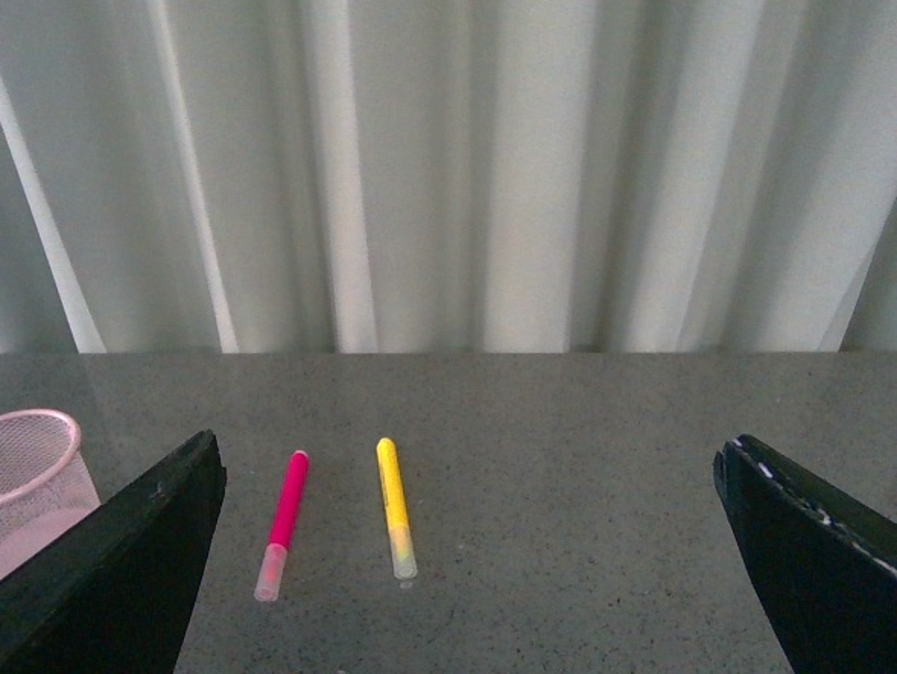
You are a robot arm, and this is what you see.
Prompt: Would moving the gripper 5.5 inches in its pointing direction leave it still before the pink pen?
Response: Yes

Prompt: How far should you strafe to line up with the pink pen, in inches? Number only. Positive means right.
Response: -4.0

